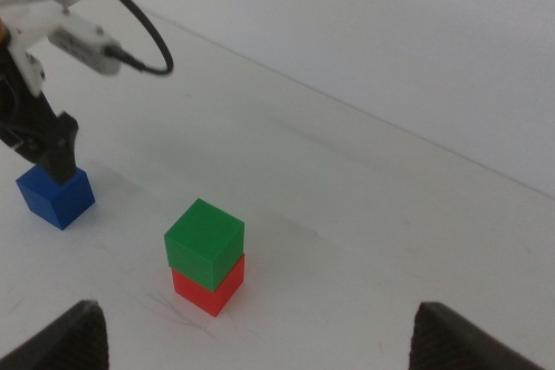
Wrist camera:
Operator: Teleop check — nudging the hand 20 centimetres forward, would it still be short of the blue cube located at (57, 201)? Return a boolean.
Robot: true
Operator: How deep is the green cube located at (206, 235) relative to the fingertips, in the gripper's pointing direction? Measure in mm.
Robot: Around 289 millimetres to go.
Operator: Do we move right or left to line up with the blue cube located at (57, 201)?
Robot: Left!
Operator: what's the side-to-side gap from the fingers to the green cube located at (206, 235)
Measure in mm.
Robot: Best guess: 30 millimetres to the left.
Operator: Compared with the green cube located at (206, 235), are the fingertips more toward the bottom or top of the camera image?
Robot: The fingertips are nearer the bottom of the camera image than the green cube located at (206, 235).
